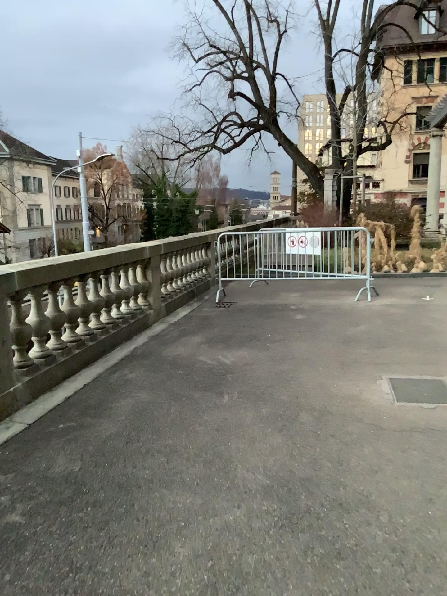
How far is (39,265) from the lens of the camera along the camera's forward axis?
420cm

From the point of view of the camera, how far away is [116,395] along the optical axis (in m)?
4.02

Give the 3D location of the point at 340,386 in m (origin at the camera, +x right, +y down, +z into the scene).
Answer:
(0.95, 0.77, 4.00)

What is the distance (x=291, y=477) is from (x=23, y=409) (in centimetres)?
218

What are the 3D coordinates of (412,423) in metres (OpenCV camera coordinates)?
(1.25, 0.87, 3.27)

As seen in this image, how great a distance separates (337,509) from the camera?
93.7 inches

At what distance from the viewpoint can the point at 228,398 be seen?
3.89m

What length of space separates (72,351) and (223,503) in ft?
8.87

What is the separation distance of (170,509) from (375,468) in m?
1.15

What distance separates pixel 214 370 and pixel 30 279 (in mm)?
1796

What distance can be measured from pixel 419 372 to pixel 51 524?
3138 mm

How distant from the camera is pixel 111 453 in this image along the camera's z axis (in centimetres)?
304

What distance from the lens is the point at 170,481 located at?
2695 mm

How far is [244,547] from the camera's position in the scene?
7.07ft

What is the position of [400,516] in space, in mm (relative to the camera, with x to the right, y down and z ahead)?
(827, 1048, 2299)

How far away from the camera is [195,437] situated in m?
3.22

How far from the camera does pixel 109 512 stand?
2451 mm

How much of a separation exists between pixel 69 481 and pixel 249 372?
2.08 m
